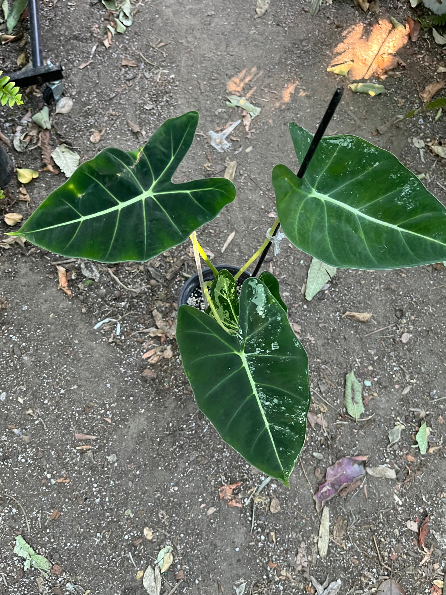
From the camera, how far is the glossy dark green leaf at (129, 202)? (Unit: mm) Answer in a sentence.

The glossy dark green leaf at (129, 202) is at a depth of 612 millimetres.

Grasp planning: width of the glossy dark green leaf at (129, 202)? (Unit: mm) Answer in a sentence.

To fit around the glossy dark green leaf at (129, 202), the fingers should spread 140 millimetres.

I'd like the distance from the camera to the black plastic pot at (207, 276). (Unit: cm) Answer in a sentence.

The distance between the lens and the black plastic pot at (207, 276) is 92.7 centimetres.

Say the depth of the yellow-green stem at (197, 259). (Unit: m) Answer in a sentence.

In this image, the depth of the yellow-green stem at (197, 259) is roughly 0.724 metres.

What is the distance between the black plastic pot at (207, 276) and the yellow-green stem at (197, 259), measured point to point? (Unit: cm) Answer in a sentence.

distance from the black plastic pot at (207, 276) to the yellow-green stem at (197, 259) is roughly 20.4 centimetres

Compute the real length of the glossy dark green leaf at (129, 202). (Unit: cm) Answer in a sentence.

In real life, the glossy dark green leaf at (129, 202) is about 26.3 centimetres long.

